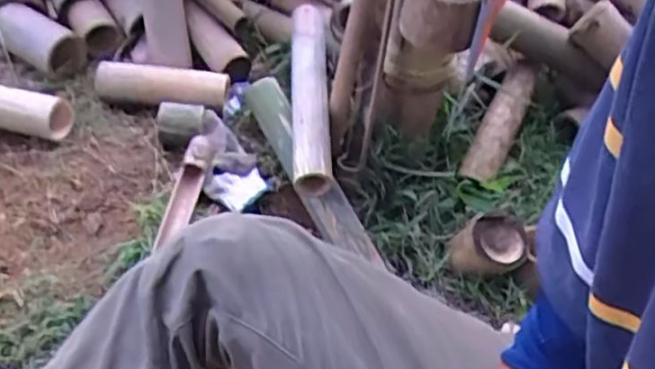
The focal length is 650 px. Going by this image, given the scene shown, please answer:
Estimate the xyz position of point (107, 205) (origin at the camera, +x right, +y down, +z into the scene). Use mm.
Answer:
(-306, 29, 901)

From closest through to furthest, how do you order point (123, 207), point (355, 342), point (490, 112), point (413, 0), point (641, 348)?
point (641, 348)
point (355, 342)
point (413, 0)
point (123, 207)
point (490, 112)

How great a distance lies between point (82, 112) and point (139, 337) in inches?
24.16

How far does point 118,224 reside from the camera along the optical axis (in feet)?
2.91

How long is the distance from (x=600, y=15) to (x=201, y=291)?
82.3cm

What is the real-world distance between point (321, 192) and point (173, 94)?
1.141 feet

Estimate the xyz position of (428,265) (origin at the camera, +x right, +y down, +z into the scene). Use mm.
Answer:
(140, 113, 900)

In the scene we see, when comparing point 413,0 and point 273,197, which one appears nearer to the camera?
point 413,0

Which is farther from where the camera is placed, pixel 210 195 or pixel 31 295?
pixel 210 195

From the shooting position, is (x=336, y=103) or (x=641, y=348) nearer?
(x=641, y=348)

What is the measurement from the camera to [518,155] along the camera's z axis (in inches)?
41.51

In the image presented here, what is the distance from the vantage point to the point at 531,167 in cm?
105.4

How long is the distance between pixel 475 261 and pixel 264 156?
345 mm

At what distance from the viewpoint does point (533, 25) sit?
3.797 feet

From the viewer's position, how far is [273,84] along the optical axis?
40.25 inches

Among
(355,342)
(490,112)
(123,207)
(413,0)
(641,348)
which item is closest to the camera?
(641,348)

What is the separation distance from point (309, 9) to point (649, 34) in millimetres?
853

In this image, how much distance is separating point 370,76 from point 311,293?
448 mm

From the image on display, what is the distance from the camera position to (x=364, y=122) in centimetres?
94.7

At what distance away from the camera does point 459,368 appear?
0.50m

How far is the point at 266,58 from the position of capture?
1.11 metres

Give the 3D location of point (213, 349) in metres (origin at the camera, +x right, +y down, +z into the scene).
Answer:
(-0.091, 0.133, 0.519)

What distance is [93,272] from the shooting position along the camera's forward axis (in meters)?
0.84
